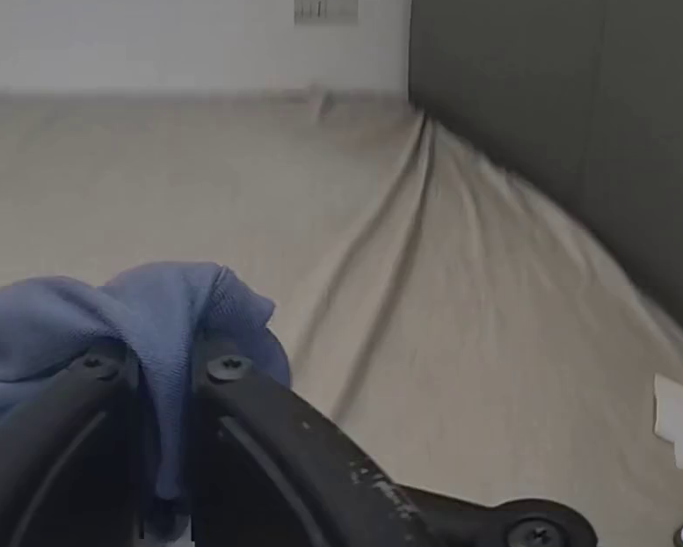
Depth-wise, pixel <101, 4> exceeds pixel <382, 241> by 10.9 inches.
Measured from the camera, pixel <70, 252> is 23.6 inches away.
Looking through the camera, pixel <611, 4> is about 23.9 inches away.
